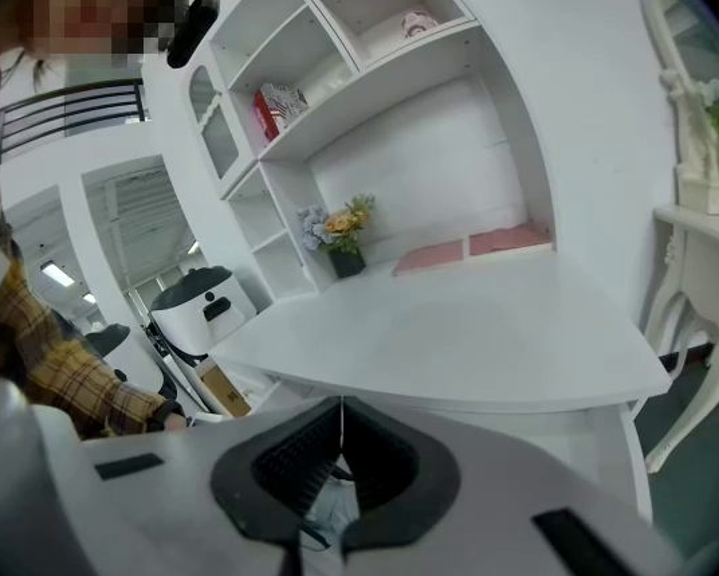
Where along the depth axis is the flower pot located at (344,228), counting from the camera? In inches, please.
Around 23 in.

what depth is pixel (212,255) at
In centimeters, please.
Around 140 cm.

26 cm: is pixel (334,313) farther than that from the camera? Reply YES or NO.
YES.

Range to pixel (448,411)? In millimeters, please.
Around 189 mm.

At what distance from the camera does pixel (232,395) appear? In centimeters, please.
Around 73 cm.

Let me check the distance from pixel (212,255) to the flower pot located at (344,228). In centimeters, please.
Around 140 cm.

